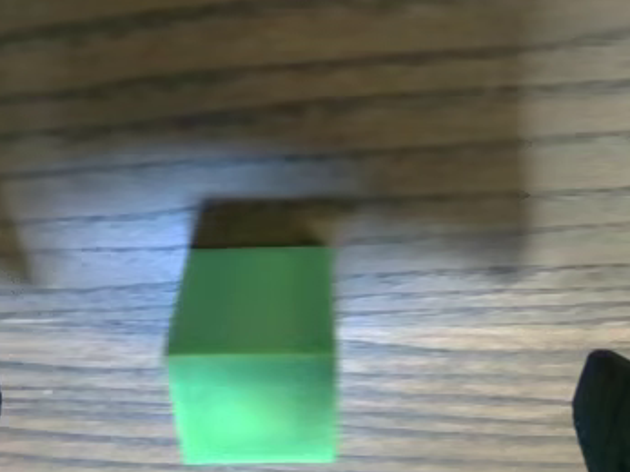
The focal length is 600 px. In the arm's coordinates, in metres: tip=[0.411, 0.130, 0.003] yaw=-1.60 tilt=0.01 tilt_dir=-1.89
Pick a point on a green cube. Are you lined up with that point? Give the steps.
Green cube: pixel (255, 354)
Spot straight below the gripper: (284, 379)
Error right in the image ≈ -0.004 m
Error up in the image ≈ 0.013 m
Image right, in the arm's axes = (cos(yaw), sin(yaw)) = (cos(-1.60), sin(-1.60)) = (-0.029, -1.000)
Image up, in the arm's axes = (-sin(yaw), cos(yaw)) = (1.000, -0.029)
Move = error right · image right + error up · image up = -0.004 · (-0.029, -1.000) + 0.013 · (1.000, -0.029) = (0.013, 0.004) m
Target = tip + move = (0.411, 0.130) + (0.013, 0.004) = (0.424, 0.134) m
Length of the move = √(0.013² + 0.004²) = 0.014 m
Lined up (within 0.02 m)? 0.014 < 0.02, so yes
